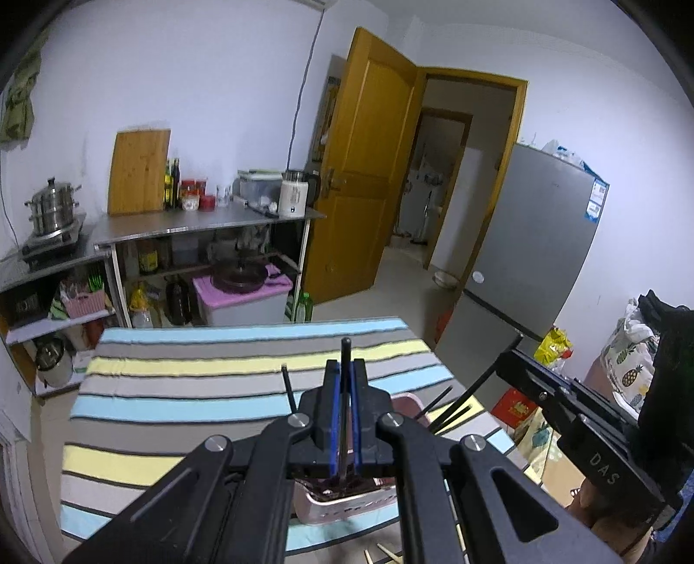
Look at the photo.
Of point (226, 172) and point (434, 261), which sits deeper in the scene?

Point (434, 261)

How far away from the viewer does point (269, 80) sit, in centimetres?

114.4 cm

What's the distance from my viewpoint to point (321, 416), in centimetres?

8.1 cm

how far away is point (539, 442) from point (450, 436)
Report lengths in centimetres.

71.9 cm

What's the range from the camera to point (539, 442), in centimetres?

70.1 cm

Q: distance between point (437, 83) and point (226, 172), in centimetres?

283.5 cm

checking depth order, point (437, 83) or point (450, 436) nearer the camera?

Point (450, 436)

